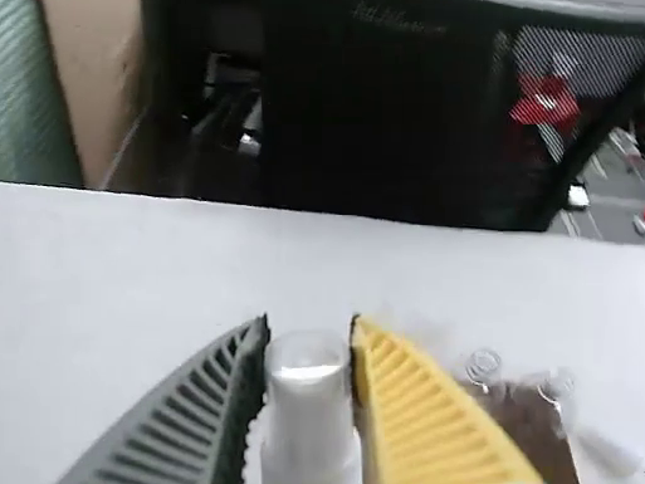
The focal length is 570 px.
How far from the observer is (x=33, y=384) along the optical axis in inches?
17.39

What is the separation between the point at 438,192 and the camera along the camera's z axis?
0.776 metres

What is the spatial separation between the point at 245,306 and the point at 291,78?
0.303 m

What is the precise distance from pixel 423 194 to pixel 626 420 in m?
0.397

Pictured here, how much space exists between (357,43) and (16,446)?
1.636 feet

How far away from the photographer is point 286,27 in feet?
2.041

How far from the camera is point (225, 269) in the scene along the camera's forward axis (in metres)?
0.533

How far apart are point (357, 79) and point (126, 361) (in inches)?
15.93

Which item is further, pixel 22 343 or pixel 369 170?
pixel 369 170

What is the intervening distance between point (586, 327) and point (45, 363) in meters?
0.449

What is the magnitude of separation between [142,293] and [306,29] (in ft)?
1.096

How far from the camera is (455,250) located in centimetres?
52.9

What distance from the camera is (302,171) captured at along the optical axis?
2.556ft

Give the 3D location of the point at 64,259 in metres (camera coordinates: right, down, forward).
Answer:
(-0.231, 0.016, 0.510)

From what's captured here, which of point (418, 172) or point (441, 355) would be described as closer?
point (441, 355)

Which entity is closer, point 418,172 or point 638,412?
point 638,412

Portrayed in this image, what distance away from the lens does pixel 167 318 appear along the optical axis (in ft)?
1.626

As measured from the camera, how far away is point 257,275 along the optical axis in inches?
20.97

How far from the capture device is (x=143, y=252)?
53.2 cm

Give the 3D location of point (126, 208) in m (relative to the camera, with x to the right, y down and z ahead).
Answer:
(-0.193, -0.033, 0.559)

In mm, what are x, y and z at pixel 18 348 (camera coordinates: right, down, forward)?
(-242, 85, 456)
